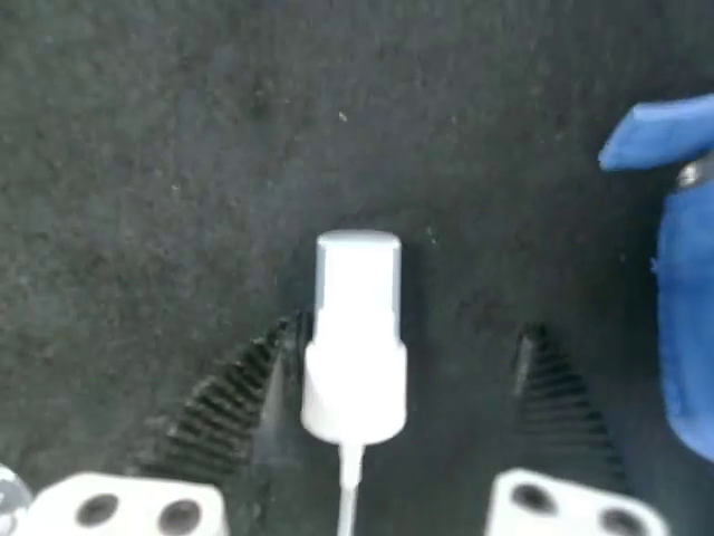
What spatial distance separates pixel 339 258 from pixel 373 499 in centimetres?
6.4

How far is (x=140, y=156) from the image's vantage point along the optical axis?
0.103 metres

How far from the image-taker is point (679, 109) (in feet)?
0.357

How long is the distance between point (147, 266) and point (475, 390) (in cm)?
8.2

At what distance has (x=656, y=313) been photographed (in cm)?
12.9

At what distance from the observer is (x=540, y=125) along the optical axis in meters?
0.116

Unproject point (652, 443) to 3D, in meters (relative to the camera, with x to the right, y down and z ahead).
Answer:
(0.081, 0.048, 0.136)

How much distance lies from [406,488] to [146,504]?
71 millimetres

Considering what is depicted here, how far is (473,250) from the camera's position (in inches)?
4.68

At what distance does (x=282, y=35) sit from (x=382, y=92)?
2.3 centimetres

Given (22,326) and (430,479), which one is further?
(430,479)

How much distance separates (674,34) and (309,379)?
4.53 inches

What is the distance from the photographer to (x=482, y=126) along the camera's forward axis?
0.114 m

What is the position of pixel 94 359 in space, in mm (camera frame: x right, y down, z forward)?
(-54, 20, 108)

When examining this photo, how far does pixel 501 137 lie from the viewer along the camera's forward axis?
0.115m

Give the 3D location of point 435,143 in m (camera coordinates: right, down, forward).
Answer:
(0.019, -0.026, 0.112)

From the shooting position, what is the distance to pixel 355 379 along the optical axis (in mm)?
107

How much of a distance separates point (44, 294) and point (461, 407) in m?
0.097

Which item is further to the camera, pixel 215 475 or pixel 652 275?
pixel 652 275

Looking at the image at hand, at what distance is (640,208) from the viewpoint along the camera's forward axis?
123 mm
